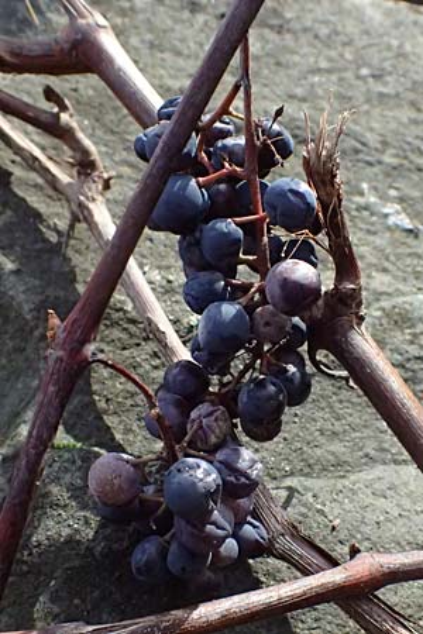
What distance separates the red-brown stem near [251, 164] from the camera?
Approx. 41.3 centimeters

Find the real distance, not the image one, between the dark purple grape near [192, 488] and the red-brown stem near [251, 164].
Approx. 7.6 centimeters

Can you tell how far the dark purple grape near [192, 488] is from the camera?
Approx. 39.3 centimeters

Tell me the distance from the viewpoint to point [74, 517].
Approx. 45.5 centimeters

